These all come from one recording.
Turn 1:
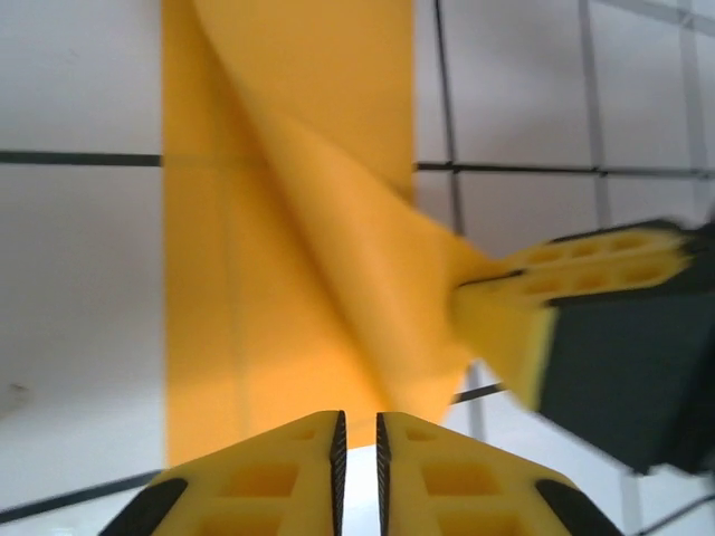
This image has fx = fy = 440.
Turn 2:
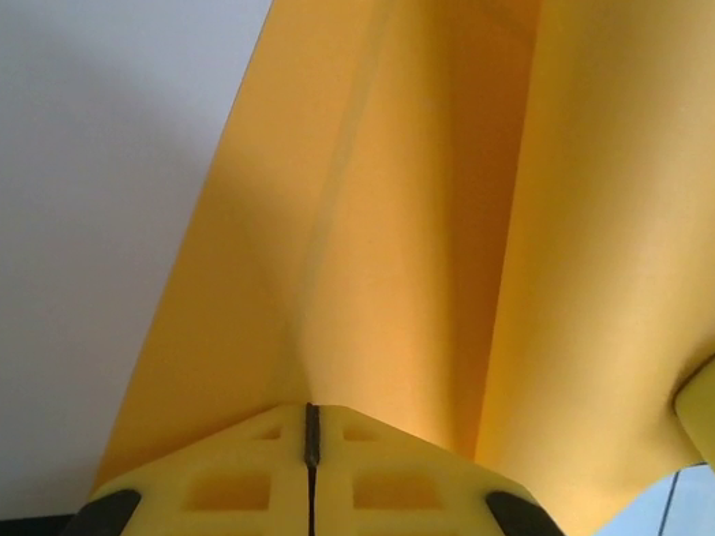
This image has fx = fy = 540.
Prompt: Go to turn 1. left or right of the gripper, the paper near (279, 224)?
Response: Left

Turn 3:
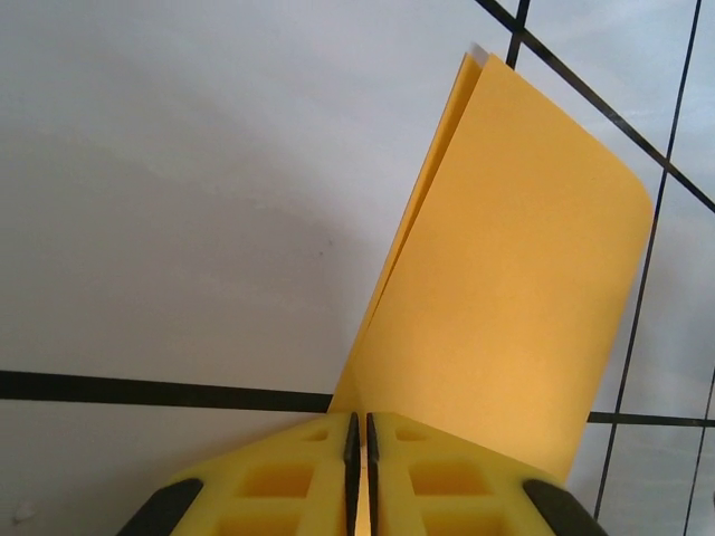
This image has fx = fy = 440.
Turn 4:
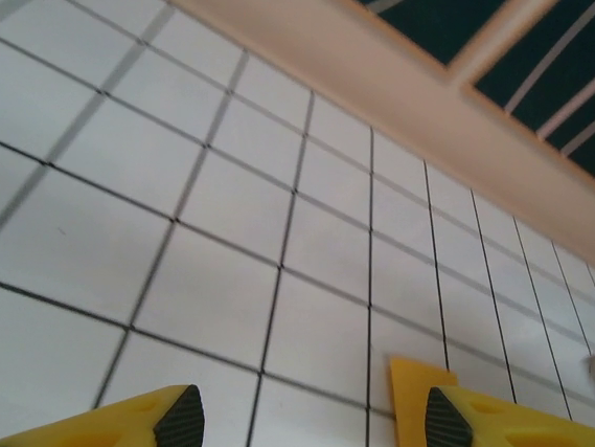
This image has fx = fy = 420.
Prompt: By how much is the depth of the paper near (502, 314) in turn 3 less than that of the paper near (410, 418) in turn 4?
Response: 23.9 cm

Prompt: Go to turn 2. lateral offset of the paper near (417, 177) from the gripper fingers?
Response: 1.9 cm to the right

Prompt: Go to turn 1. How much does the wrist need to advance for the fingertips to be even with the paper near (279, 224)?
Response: 8.1 cm

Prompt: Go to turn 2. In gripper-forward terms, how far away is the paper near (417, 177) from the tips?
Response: 2.7 cm

